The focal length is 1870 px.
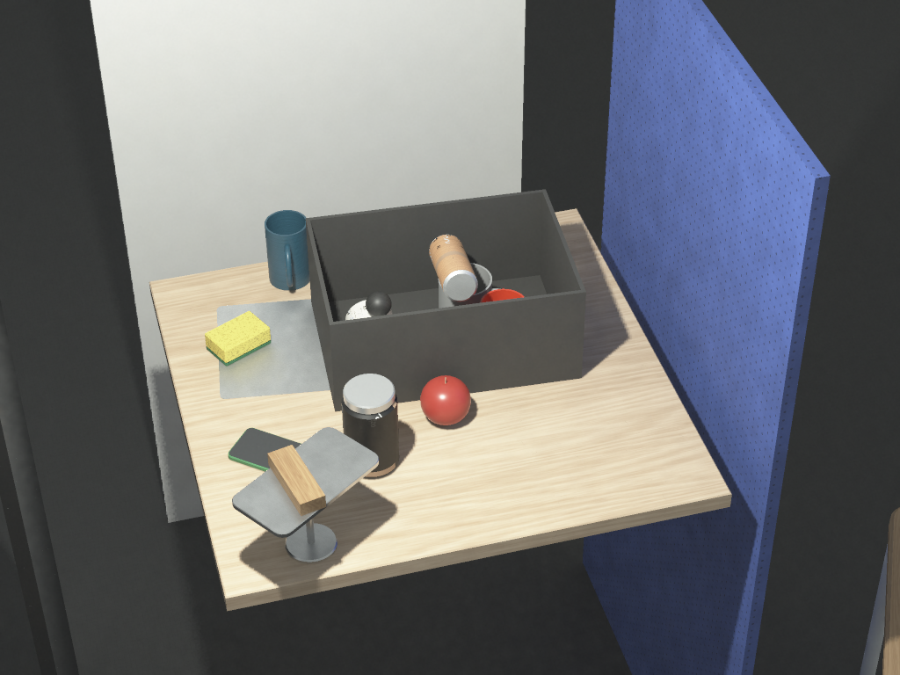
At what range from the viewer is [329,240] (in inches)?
114.72

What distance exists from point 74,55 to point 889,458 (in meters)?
2.58

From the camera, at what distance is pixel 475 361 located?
279.2 cm

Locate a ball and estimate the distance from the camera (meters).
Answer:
(378,303), 2.823 meters

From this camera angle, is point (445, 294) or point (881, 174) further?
point (881, 174)

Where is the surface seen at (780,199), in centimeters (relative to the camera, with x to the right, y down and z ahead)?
(43.0, -18.0, 243.7)

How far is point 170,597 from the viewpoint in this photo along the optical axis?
3732mm

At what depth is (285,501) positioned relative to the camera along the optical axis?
2480 millimetres

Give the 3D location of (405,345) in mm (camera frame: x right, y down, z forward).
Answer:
(-65, 12, 2745)

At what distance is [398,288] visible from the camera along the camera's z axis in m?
3.00

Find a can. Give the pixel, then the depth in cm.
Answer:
(453, 268), 278.3 cm

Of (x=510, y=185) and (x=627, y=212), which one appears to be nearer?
(x=627, y=212)

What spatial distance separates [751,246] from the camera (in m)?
2.57

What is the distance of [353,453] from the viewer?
2549mm

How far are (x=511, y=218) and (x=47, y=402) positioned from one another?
63.20 inches

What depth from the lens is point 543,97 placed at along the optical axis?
508.7 centimetres

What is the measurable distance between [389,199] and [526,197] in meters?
0.62

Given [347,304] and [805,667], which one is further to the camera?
[805,667]

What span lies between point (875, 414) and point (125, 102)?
1.84 m
